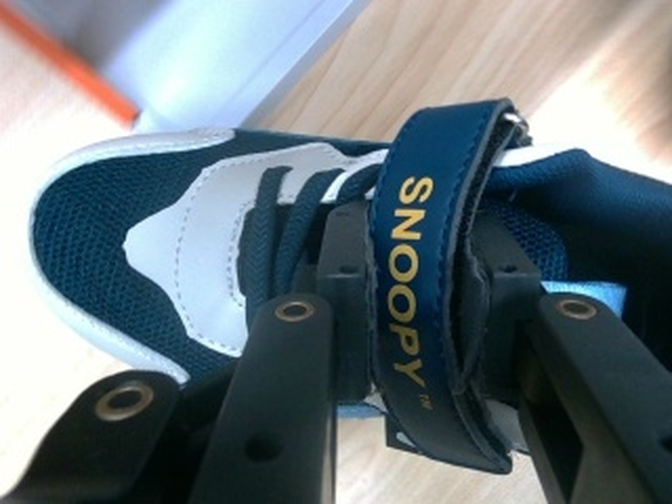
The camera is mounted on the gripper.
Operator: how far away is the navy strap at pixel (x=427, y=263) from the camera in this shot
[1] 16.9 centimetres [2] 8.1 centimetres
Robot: 2
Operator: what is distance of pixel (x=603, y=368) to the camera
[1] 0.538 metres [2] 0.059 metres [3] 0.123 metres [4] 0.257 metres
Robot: 2
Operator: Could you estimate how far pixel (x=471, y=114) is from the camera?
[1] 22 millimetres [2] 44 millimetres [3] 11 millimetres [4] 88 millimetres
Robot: 4
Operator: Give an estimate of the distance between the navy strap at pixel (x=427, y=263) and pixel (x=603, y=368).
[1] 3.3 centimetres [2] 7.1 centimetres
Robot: 1
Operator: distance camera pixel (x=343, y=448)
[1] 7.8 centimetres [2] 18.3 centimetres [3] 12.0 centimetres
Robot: 2
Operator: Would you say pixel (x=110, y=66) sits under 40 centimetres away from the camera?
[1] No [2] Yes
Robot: 2
